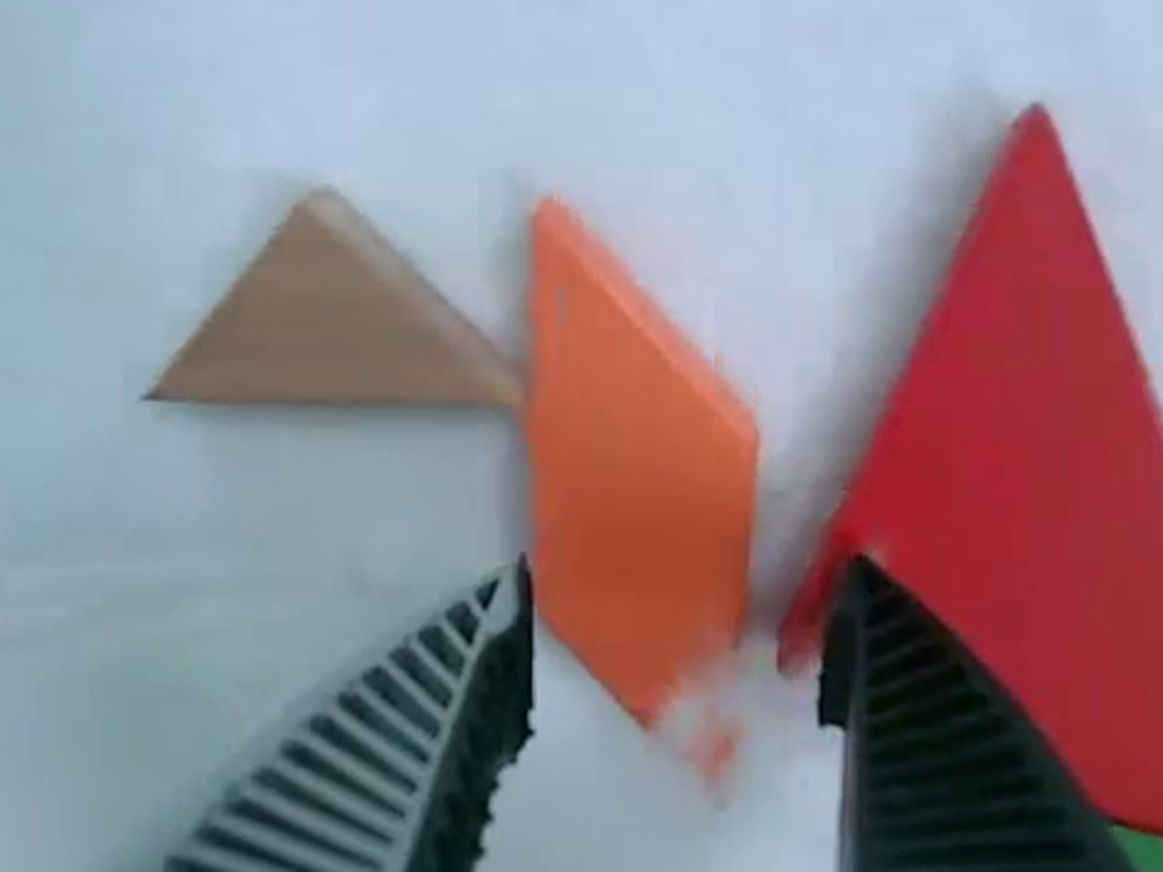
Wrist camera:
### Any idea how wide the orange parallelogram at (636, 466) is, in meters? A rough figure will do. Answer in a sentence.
Measured across, the orange parallelogram at (636, 466) comes to 0.03 meters.

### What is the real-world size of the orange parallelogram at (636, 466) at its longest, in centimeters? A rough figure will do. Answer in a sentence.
The true length of the orange parallelogram at (636, 466), not its pixel size, is 6 centimeters.

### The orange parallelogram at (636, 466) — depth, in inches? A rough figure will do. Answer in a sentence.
In this image, the depth of the orange parallelogram at (636, 466) is roughly 5 inches.

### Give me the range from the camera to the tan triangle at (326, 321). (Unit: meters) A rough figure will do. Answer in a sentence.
The camera is separated from the tan triangle at (326, 321) by 0.14 meters.

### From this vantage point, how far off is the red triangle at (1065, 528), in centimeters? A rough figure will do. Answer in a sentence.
The camera sees the red triangle at (1065, 528) at a depth of 13 centimeters.

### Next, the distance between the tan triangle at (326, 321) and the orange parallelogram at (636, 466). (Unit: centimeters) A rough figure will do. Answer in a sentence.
The straight-line distance between the tan triangle at (326, 321) and the orange parallelogram at (636, 466) is 4 centimeters.

